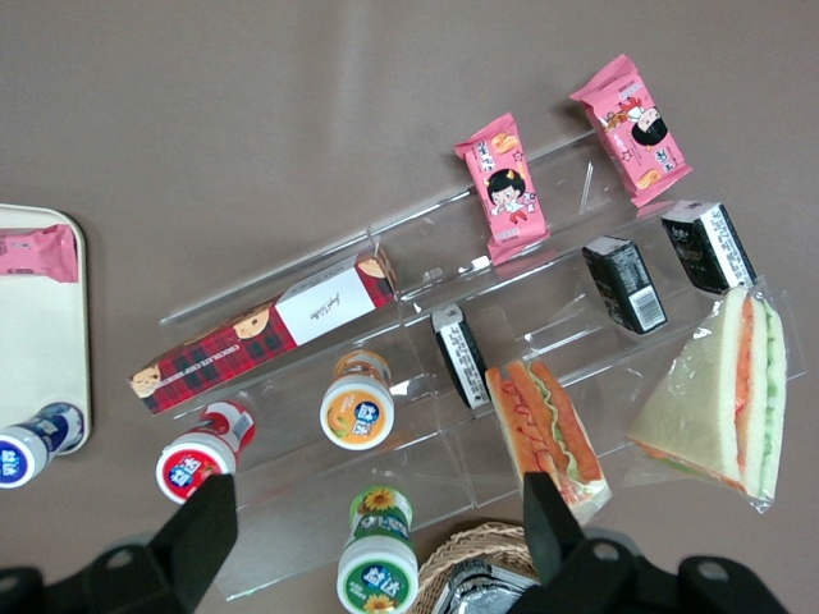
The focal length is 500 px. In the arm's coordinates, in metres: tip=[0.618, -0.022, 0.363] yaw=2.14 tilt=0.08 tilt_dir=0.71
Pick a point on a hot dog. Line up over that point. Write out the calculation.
Hot dog: at (550, 429)
Where the gripper would land: (403, 286)
Offset right in the image: about 0.098 m
Offset up in the image: about -0.062 m
Image right, in the arm's axes = (cos(yaw), sin(yaw)) = (cos(2.14), sin(2.14)) = (-0.539, 0.842)
Image up, in the arm's axes = (-sin(yaw), cos(yaw)) = (-0.842, -0.539)
Move = offset right * image right + offset up * image up = 0.098 * (-0.539, 0.842) + (-0.062) * (-0.842, -0.539) = (-0.001, 0.116) m
Goal = tip + move = (0.618, -0.022) + (-0.001, 0.116) = (0.617, 0.094) m
Distance to move = sqrt((-0.001)^2 + 0.116^2) = 0.116 m
Lined up before moving (within 0.02 m)? 0.116 >= 0.02, so no
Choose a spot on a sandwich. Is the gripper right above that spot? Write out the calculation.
Sandwich: at (717, 398)
Where the gripper would land: (403, 286)
Offset right in the image: about 0.205 m
Offset up in the image: about -0.042 m
Image right, in the arm's axes = (cos(yaw), sin(yaw)) = (cos(2.14), sin(2.14)) = (-0.539, 0.842)
Image up, in the arm's axes = (-sin(yaw), cos(yaw)) = (-0.842, -0.539)
Move = offset right * image right + offset up * image up = 0.205 * (-0.539, 0.842) + (-0.042) * (-0.842, -0.539) = (-0.075, 0.195) m
Goal = tip + move = (0.618, -0.022) + (-0.075, 0.195) = (0.543, 0.173) m
Distance to move = sqrt((-0.075)^2 + 0.195^2) = 0.209 m
Lined up (within 0.02 m)? 0.209 >= 0.02, so no
